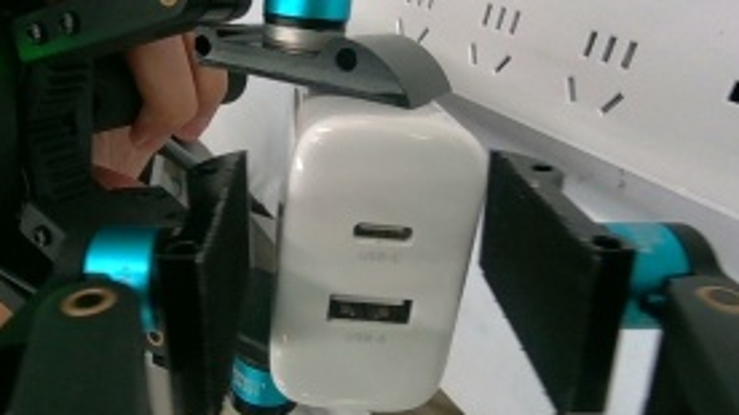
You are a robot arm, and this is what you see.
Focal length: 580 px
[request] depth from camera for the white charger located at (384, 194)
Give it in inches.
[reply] Around 2.6in.
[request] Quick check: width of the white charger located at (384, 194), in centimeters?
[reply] 2.2cm wide.
